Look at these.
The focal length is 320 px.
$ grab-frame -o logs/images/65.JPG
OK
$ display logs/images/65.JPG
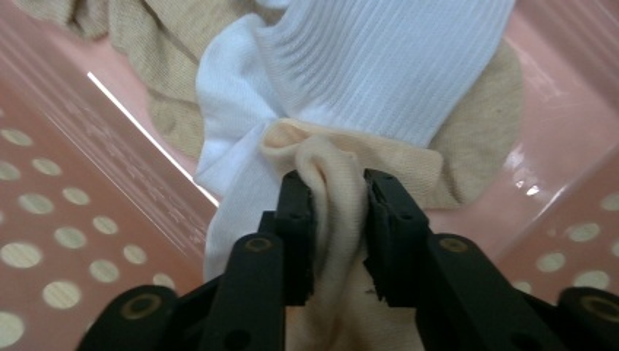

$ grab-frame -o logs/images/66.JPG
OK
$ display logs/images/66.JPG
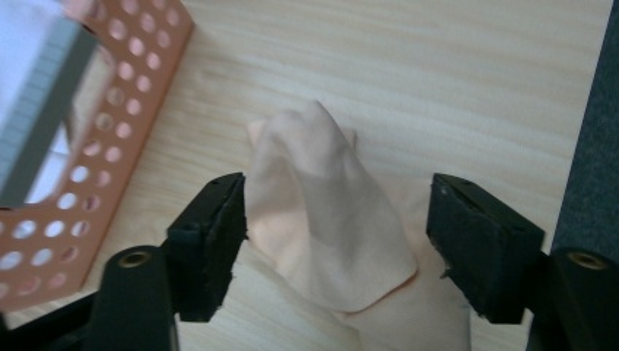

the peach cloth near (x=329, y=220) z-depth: 16.1 cm
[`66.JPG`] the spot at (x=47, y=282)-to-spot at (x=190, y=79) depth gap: 4.2 cm
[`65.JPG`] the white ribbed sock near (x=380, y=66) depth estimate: 10.7 cm
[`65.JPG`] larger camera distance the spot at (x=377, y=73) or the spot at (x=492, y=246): The spot at (x=492, y=246)
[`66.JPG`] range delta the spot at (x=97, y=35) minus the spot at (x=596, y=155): -62.0 cm
